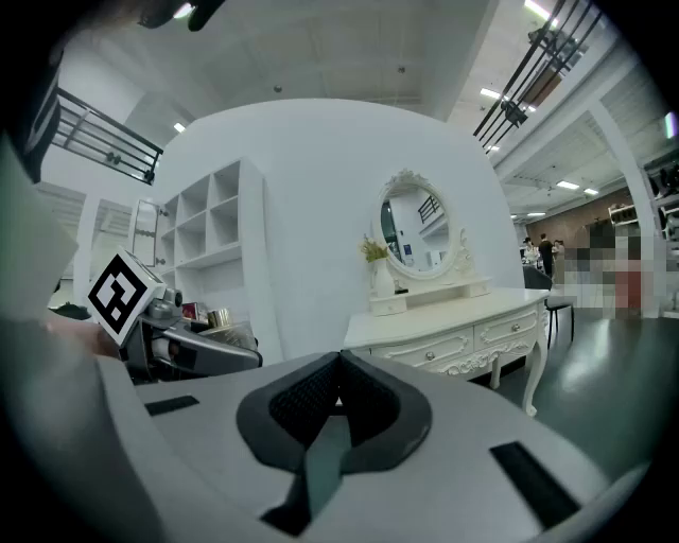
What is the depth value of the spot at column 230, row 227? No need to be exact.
40 in
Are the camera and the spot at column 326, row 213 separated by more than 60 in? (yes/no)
no
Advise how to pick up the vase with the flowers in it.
Grip the body of the vase gently and keep it upright, without crushing the flowers.
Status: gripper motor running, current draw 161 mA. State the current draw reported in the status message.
161 mA
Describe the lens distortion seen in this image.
Strong fisheye distortion with dark corners.
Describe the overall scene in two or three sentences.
A gripper is in the foreground of a large, white-walled indoor space. Ahead stands a cream vanity table with carved details, an ornate oval mirror and a vase of yellowish flowers, with white cubby shelving to the left. People and an open work area are visible in the background on the right.
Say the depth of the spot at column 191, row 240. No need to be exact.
39 in
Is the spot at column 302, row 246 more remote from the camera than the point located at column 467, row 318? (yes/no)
yes
